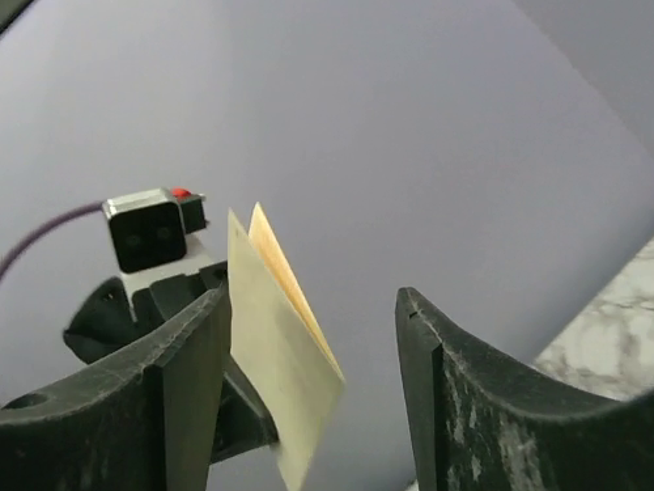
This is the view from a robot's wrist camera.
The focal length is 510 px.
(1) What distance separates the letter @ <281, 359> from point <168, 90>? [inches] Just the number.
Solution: 26.5
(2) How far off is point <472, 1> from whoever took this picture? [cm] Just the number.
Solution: 78.7
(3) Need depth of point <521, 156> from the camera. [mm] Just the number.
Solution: 823
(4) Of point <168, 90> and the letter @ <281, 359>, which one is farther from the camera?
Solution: point <168, 90>
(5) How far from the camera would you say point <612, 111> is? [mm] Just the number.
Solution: 829
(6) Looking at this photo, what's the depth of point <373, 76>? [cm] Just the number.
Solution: 78.5
